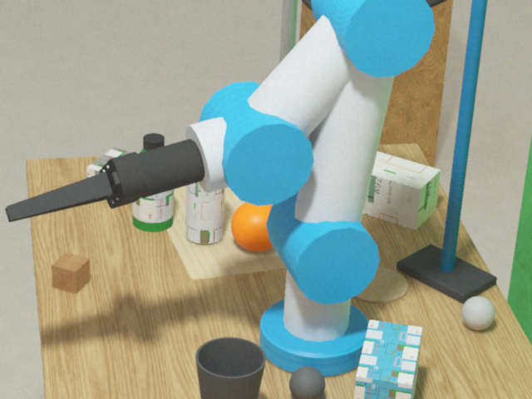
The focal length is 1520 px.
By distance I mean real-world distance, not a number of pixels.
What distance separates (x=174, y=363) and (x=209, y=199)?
28.9 cm

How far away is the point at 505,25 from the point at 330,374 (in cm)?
335.4

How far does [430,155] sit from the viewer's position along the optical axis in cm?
406.2

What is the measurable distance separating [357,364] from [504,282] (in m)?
1.827

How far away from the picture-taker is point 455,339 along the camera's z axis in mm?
1928

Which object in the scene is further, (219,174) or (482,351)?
(482,351)

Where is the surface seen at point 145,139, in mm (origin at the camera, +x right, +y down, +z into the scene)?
(-164, -82, 2080)

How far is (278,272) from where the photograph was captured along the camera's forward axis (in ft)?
6.721

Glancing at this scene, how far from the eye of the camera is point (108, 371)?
1.834 meters

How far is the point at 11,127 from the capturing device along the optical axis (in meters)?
4.212

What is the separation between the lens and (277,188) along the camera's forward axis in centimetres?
172.3

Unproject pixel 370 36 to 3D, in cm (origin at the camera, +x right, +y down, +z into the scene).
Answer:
(11.3, -17.5, 164.3)

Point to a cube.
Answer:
[71, 273]

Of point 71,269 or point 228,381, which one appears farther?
point 71,269

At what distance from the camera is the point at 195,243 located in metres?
2.098

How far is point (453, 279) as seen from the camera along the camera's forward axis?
2.024 m

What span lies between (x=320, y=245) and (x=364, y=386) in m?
0.169

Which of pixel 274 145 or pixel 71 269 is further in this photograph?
pixel 71 269
